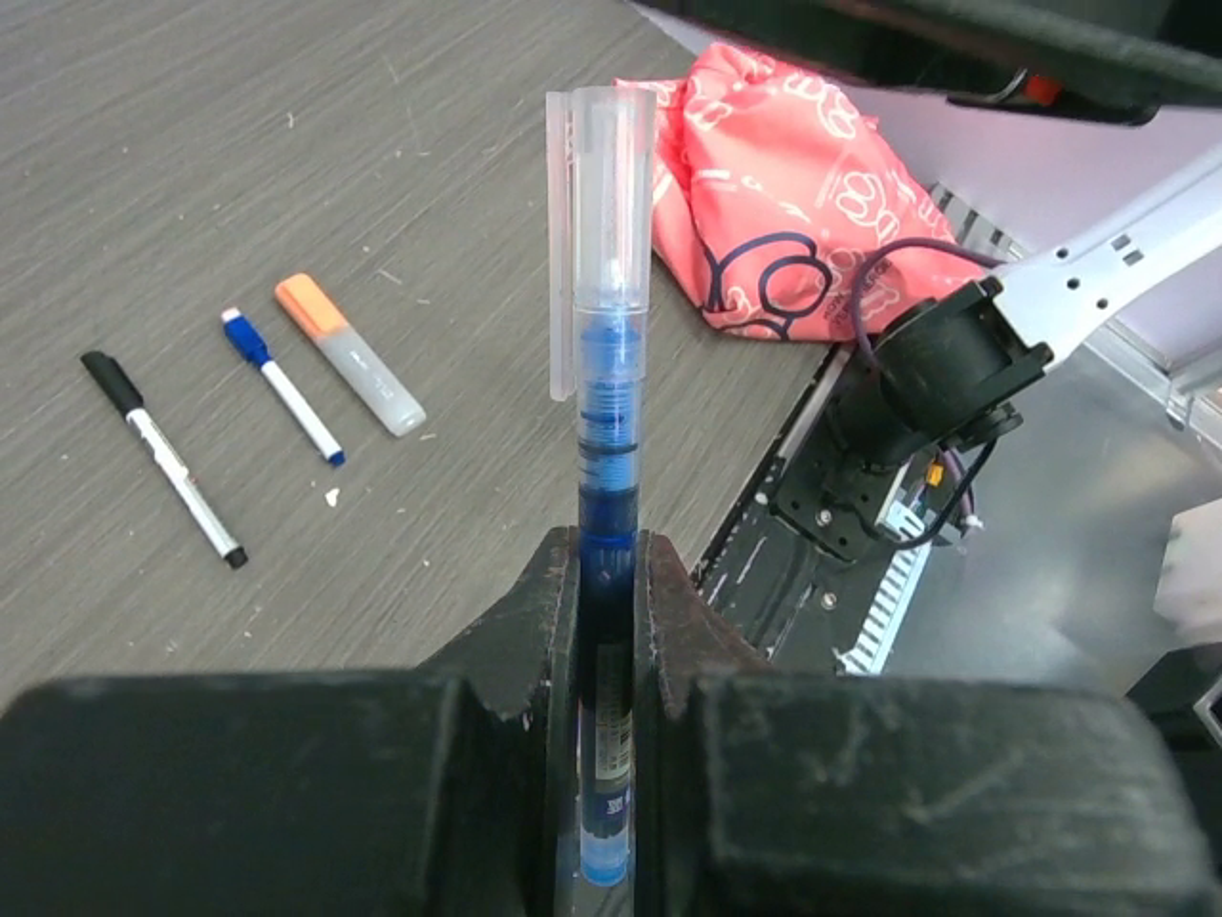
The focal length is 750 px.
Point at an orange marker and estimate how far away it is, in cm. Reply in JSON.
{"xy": [298, 295], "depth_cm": 43.6}
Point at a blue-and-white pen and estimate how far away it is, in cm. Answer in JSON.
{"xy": [239, 333], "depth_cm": 42.0}
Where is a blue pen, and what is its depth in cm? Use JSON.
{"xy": [600, 125], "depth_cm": 9.7}
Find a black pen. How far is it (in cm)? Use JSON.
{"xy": [104, 367], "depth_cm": 39.1}
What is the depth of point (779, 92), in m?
0.536
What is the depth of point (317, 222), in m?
0.478
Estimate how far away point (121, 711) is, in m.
0.034
